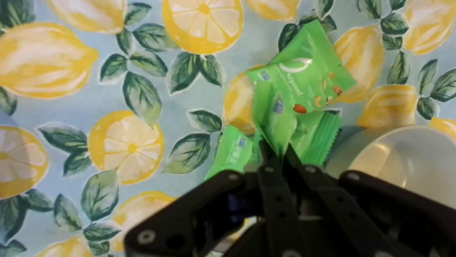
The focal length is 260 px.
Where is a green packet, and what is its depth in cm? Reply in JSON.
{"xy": [306, 70], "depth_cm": 25.9}
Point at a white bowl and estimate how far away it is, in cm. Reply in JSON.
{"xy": [406, 154], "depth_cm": 30.8}
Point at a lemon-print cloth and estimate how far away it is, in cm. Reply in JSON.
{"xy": [125, 86], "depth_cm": 25.7}
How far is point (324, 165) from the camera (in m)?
0.304
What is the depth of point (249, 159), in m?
0.262
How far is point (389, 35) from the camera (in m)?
0.285
